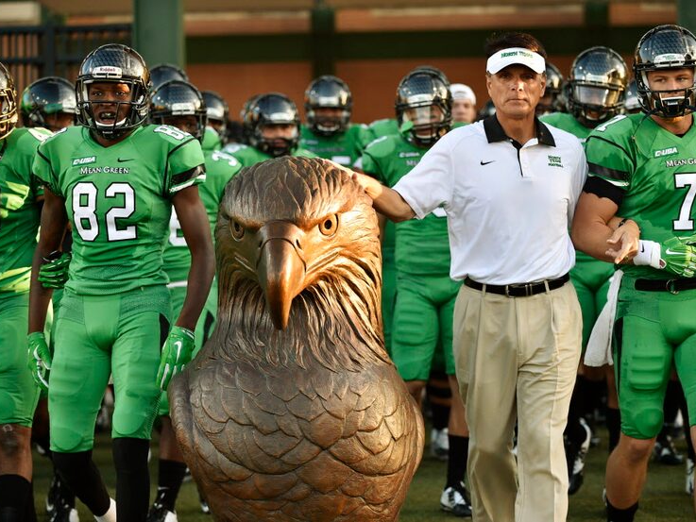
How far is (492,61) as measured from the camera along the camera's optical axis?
7747mm

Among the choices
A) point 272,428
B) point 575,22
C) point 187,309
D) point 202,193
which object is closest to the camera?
point 272,428

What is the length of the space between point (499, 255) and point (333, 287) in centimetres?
204

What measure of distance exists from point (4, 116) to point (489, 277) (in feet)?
8.02

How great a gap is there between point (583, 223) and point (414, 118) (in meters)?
3.93

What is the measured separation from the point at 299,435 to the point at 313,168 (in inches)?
27.3

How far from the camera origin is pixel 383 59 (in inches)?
1235

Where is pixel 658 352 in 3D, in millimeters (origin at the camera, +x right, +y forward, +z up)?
(1103, 8188, -325)

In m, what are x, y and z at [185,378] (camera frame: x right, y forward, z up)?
(-0.41, 5.87, -0.30)

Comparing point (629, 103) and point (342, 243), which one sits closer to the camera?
point (342, 243)

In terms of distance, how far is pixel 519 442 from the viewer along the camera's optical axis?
300 inches

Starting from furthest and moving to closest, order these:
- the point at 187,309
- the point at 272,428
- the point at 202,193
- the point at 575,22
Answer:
1. the point at 575,22
2. the point at 202,193
3. the point at 187,309
4. the point at 272,428

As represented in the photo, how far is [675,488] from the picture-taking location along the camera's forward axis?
37.6 ft

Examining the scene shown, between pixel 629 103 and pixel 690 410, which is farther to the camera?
pixel 629 103

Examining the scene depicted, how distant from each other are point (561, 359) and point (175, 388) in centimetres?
209

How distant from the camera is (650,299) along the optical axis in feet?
27.1

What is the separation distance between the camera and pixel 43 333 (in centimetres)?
840

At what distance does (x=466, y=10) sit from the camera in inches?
1213

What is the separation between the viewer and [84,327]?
792 centimetres

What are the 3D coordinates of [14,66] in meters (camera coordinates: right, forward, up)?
(-2.90, 20.10, 1.69)

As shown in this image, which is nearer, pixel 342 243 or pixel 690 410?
pixel 342 243

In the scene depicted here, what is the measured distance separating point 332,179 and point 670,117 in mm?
2869

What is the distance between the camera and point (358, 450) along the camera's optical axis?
18.1ft
